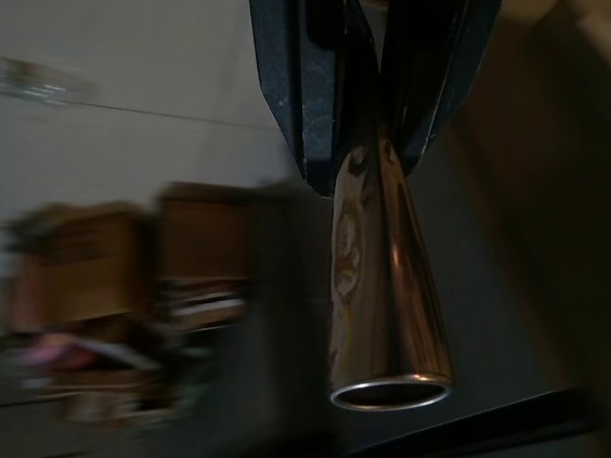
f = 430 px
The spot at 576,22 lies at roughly 944 mm from the camera.
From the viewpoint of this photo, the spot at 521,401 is 480 mm away.
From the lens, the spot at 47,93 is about 972 mm away.
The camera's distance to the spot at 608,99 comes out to 893 mm.
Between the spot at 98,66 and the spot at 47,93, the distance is 132 mm.
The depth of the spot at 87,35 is 901 mm.
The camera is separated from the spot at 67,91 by 984 mm.
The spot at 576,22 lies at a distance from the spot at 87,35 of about 1048 mm.
